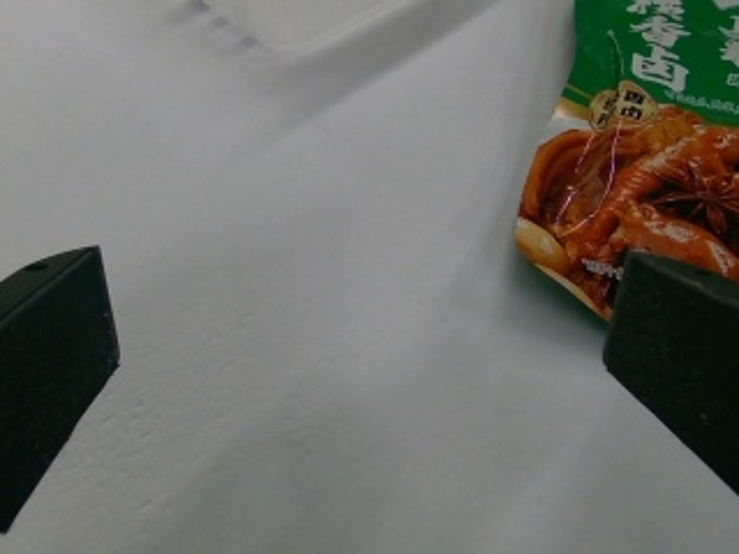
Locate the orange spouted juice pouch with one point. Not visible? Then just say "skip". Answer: skip
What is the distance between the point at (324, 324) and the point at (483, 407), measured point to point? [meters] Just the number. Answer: 0.053
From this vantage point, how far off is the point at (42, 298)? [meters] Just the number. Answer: 0.068
